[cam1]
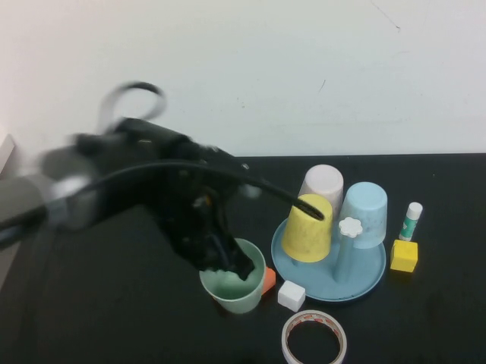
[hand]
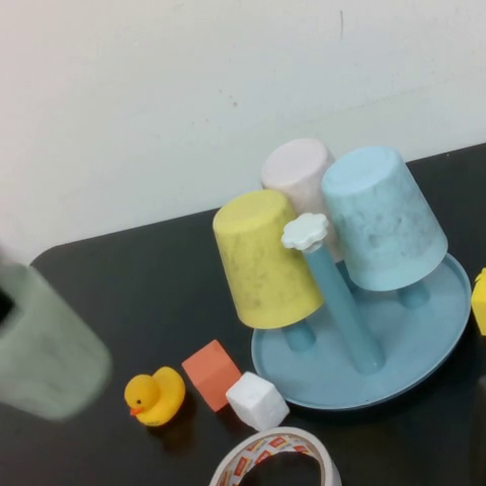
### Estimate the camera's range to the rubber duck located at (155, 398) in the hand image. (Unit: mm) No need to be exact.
464 mm

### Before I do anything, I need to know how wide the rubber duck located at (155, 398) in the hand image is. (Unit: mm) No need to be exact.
44 mm

